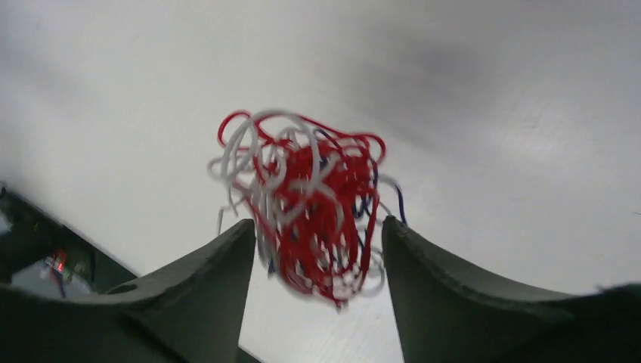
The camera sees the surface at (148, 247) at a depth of 0.400 meters.
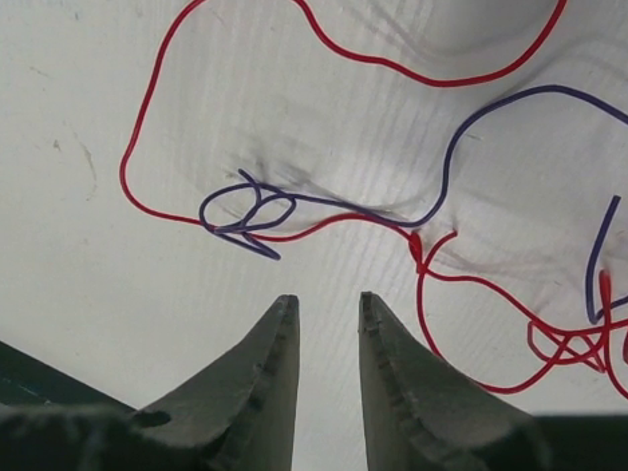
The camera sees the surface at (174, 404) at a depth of 0.080 meters.
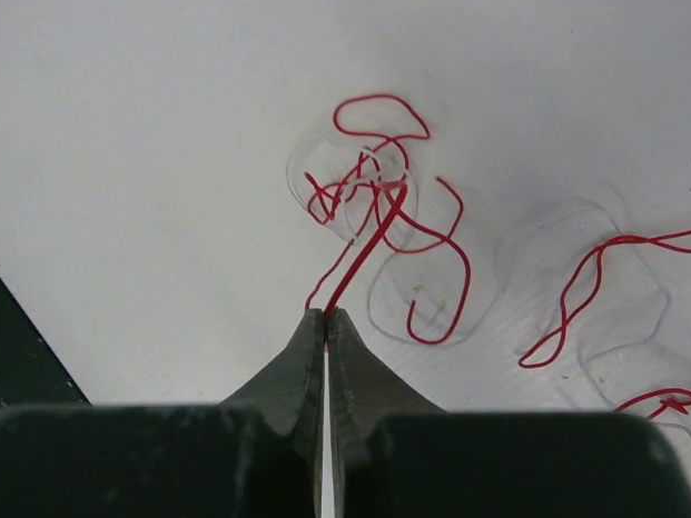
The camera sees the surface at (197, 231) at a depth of 0.296 meters.
